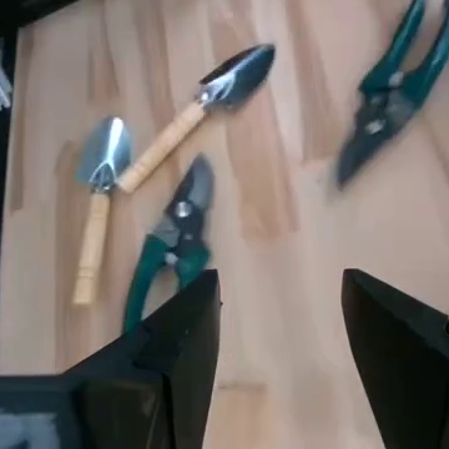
If the snips at x=403, y=75 were exchanged with the shears at x=167, y=243, would the snips at x=403, y=75 have to travel rightward in the camera's view?
A) no
B) yes
A) no
Reading the picture as a north-up map, is the shears at x=167, y=243 further north than the snips at x=403, y=75?
A) no
B) yes
A) no
Is the right half of the image free of the snips at x=403, y=75?
A) no
B) yes
A) no
